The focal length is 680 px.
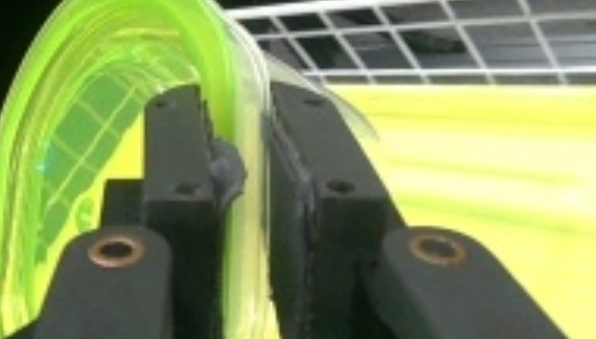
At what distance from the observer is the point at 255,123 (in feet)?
0.386

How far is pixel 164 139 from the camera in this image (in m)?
0.097

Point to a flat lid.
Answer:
(516, 211)

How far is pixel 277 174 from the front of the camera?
9.9 centimetres

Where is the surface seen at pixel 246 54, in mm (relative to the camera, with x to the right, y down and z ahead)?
(-10, -22, 133)

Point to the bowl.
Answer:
(92,117)

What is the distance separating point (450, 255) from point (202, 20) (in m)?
0.087

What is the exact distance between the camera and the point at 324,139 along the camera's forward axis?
98mm

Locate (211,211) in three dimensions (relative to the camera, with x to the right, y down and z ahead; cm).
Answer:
(-1.1, 0.5, 8.3)

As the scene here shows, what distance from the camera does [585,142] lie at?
17.9cm

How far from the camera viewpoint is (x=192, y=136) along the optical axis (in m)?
0.099

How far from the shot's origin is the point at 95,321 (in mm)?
64

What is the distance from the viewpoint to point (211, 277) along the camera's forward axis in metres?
0.085
